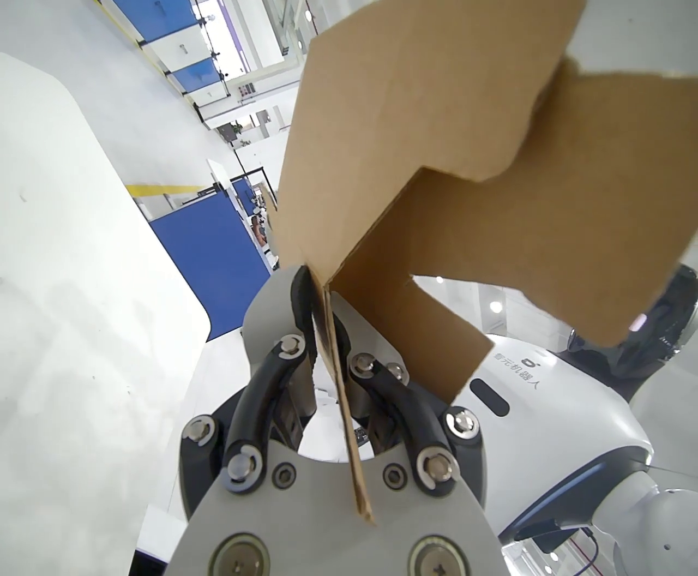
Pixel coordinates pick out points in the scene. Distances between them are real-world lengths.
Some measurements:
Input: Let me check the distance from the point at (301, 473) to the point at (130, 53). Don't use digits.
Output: five hundred twenty-five centimetres
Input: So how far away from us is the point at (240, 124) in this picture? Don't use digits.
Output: six hundred twenty centimetres
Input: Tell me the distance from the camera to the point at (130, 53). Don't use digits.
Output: three hundred ten centimetres
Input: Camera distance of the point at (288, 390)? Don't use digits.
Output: nine centimetres
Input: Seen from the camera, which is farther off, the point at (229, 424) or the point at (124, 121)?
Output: the point at (124, 121)
